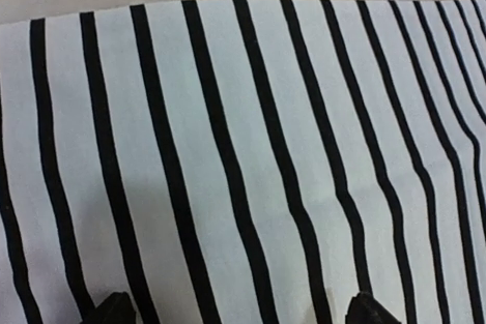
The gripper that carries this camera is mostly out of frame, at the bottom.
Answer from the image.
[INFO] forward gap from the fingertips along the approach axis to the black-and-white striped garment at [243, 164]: 3.9 cm
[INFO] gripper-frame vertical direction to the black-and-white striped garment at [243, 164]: up
